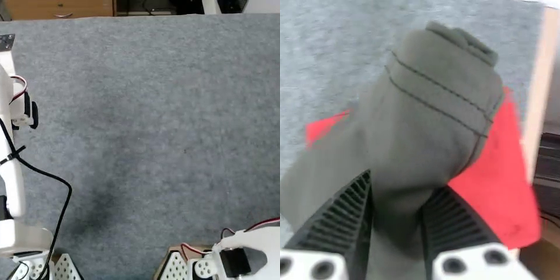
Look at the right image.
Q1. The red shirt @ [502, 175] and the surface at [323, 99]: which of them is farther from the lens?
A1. The surface at [323, 99]

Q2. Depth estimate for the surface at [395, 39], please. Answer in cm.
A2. 28.4cm

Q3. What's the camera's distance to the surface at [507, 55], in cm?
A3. 27.3cm

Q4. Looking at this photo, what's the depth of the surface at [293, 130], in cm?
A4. 28.8cm

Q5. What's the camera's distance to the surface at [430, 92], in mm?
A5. 102mm

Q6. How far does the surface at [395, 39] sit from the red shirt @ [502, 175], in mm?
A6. 178mm

